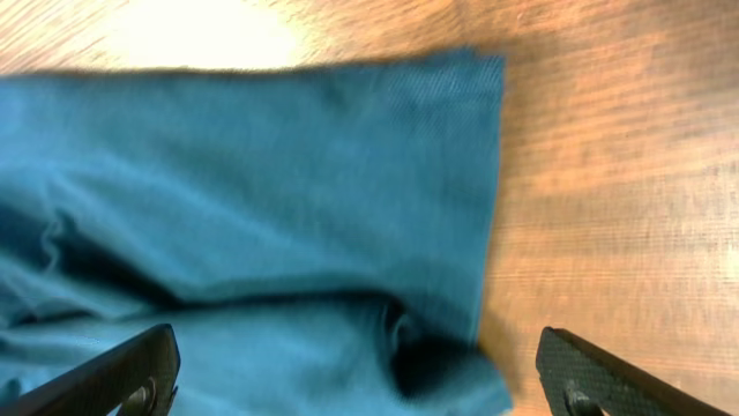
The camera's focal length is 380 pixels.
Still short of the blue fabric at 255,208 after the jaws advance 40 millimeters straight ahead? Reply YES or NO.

YES

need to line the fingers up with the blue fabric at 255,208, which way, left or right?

left

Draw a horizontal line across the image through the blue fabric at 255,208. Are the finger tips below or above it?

below

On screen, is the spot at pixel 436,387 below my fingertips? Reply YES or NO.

YES

